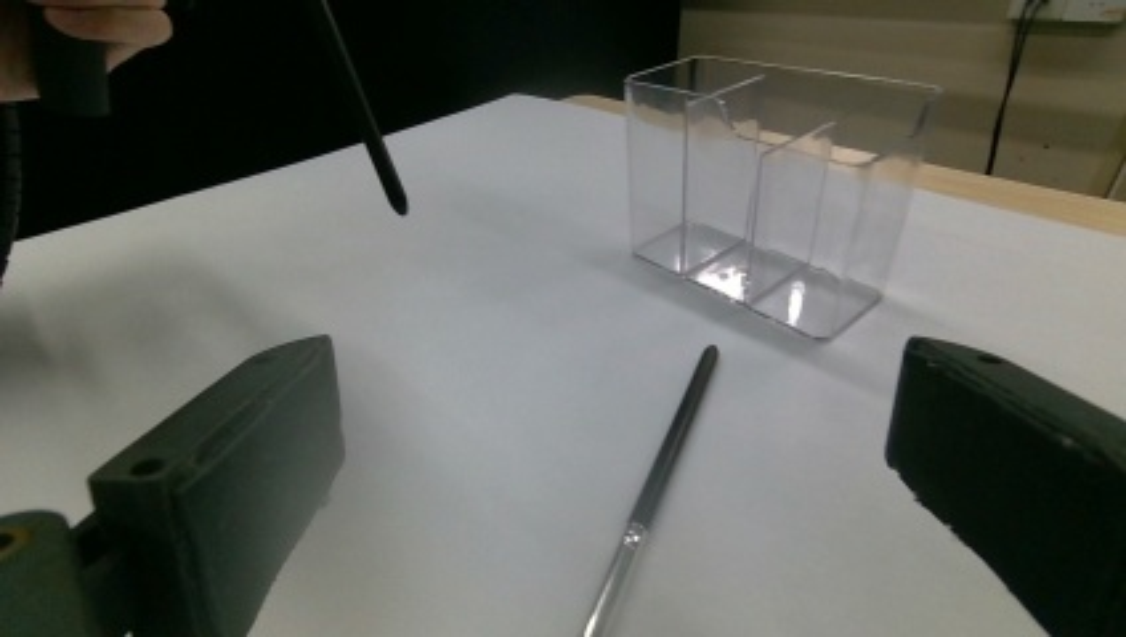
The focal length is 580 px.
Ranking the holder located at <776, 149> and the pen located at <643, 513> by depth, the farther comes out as the holder.
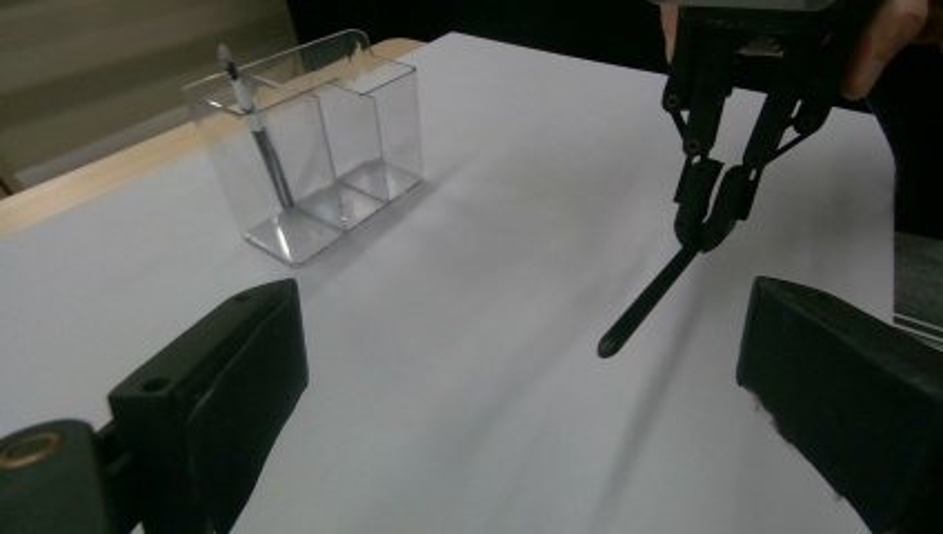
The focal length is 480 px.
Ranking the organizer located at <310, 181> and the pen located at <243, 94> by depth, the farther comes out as the organizer.
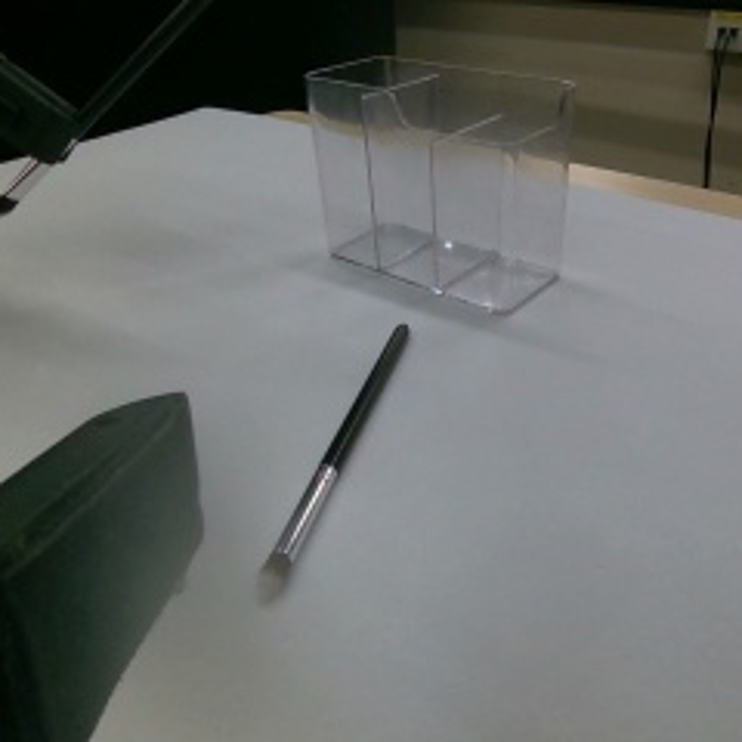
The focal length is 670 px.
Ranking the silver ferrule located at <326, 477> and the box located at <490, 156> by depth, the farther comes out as the box.
